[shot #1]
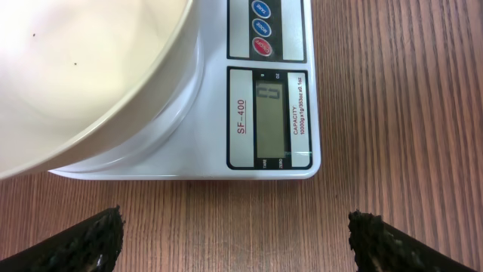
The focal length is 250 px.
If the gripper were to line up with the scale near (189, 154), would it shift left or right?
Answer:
left
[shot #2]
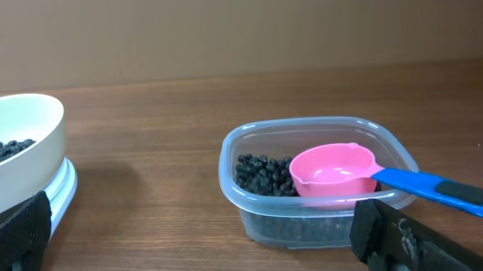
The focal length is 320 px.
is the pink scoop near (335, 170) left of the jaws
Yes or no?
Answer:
no
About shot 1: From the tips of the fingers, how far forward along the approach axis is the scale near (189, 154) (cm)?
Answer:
6.1 cm
